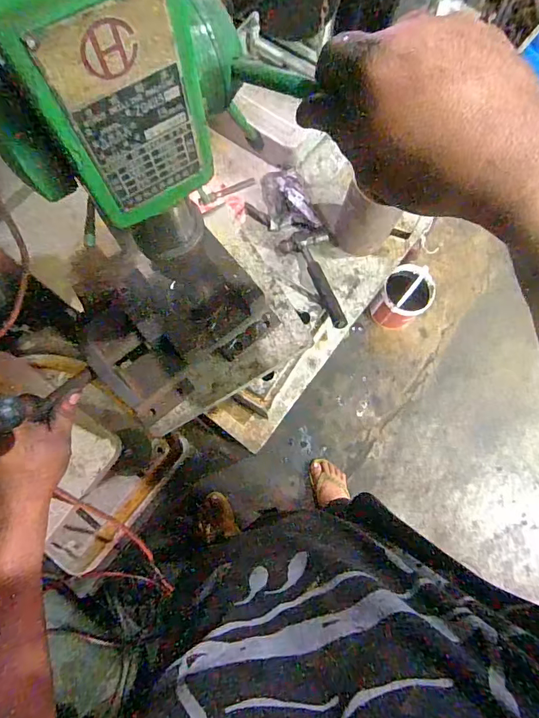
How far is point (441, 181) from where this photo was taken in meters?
0.203

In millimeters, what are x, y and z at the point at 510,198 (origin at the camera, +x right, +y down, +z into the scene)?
(112, -74, 192)

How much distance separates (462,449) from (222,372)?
4.291ft

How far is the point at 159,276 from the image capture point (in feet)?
1.646

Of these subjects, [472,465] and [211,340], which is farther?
[472,465]

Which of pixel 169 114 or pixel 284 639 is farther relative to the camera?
pixel 284 639

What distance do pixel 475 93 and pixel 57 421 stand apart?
1.569 feet

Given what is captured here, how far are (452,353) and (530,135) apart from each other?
1.579 meters

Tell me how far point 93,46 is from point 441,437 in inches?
63.24

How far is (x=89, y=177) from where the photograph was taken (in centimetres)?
23.3

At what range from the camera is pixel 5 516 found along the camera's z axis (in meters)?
0.425

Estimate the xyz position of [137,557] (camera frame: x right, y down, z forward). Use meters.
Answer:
(-0.303, 0.455, 0.952)

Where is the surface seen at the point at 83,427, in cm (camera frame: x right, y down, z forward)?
(-29.6, 10.9, 65.9)

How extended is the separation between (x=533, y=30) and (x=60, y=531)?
183.7 cm

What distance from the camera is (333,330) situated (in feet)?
2.917

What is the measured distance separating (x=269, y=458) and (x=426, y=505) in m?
0.576

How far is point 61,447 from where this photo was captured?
470 mm

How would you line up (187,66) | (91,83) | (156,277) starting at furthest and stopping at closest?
(156,277) → (187,66) → (91,83)

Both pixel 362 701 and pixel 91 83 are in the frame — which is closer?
pixel 91 83

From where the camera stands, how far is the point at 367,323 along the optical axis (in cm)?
163.2

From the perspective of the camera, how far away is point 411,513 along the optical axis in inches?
56.57

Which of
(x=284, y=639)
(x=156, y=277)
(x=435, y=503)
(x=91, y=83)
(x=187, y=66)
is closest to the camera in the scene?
(x=91, y=83)

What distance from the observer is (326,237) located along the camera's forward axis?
0.920m
